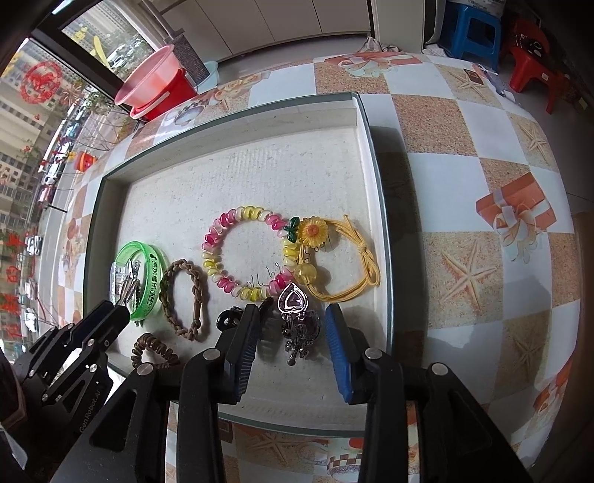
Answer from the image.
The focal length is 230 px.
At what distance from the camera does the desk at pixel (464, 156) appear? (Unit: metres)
0.127
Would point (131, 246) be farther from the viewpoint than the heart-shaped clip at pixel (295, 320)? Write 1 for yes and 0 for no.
1
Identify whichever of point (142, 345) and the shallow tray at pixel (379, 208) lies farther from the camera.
point (142, 345)
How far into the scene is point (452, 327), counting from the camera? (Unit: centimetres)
11.4
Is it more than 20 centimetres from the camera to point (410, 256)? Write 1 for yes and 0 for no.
0
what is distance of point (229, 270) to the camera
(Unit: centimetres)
15.7
